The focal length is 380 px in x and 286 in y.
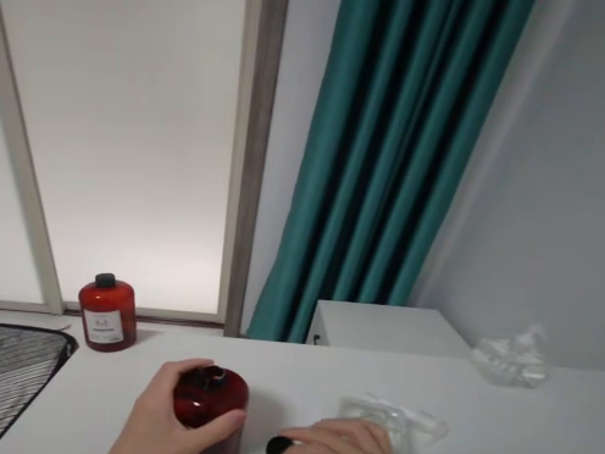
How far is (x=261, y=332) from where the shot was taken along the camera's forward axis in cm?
148.6

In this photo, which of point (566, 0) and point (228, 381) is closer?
point (228, 381)

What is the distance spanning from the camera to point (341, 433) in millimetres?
293

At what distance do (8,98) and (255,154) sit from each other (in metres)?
0.861

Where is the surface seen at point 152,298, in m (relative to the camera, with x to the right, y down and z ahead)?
(-0.680, 0.427, 1.625)

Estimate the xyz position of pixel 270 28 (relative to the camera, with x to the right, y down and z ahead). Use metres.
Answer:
(-0.093, -0.670, 1.083)

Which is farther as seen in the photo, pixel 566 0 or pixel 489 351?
pixel 566 0

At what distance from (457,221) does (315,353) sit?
0.838 m

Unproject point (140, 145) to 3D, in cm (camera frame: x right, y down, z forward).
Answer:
(-59.0, -39.0, 137.5)

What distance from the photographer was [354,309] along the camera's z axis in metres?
1.271

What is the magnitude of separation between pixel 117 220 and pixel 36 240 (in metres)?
0.413

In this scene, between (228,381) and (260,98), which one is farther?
(260,98)

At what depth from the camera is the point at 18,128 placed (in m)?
1.258

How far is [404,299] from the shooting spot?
1.449 m

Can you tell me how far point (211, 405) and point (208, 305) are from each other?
4.661 ft

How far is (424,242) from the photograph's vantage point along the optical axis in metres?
1.295

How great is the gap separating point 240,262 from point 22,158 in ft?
3.113

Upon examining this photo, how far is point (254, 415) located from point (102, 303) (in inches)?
10.68

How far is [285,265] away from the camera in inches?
51.95

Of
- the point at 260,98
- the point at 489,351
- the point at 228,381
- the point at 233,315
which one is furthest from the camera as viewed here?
the point at 233,315

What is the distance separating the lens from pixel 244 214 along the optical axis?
53.15 inches

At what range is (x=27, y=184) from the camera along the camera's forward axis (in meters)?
1.369

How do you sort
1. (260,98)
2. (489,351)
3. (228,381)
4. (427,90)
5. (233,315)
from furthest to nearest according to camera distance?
(233,315), (260,98), (427,90), (489,351), (228,381)
